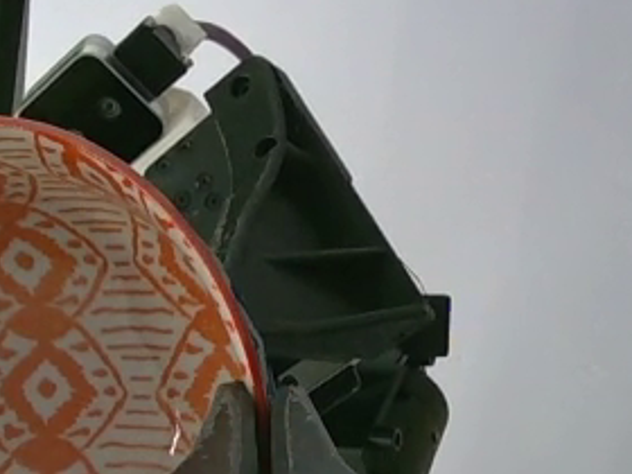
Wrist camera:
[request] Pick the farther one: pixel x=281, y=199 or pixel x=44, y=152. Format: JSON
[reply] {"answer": "pixel x=281, y=199"}
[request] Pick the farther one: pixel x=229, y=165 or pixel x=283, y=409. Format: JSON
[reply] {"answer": "pixel x=229, y=165"}
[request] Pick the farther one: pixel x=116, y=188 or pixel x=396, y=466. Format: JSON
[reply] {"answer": "pixel x=396, y=466"}
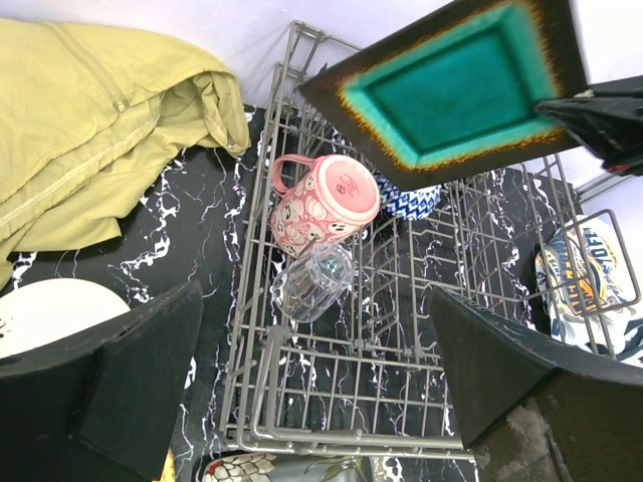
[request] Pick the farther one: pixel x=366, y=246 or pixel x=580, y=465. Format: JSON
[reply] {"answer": "pixel x=366, y=246"}
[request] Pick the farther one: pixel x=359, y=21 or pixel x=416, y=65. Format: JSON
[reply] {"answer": "pixel x=359, y=21"}
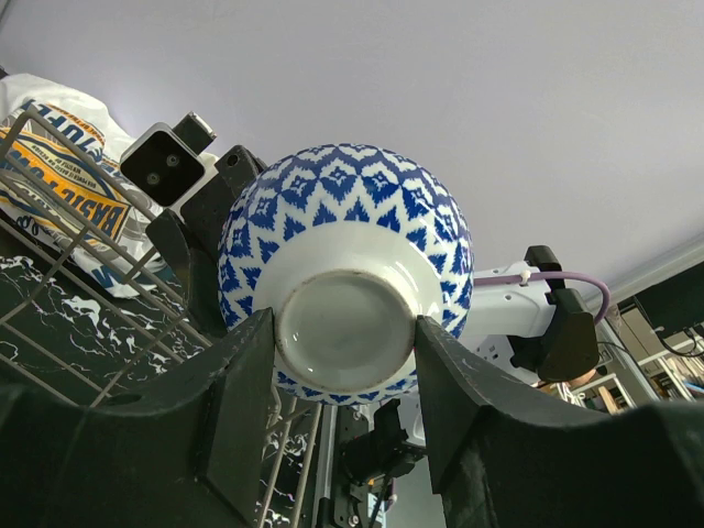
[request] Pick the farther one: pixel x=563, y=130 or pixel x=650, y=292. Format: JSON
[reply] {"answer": "pixel x=650, y=292"}
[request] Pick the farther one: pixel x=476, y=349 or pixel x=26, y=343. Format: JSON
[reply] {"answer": "pixel x=476, y=349"}
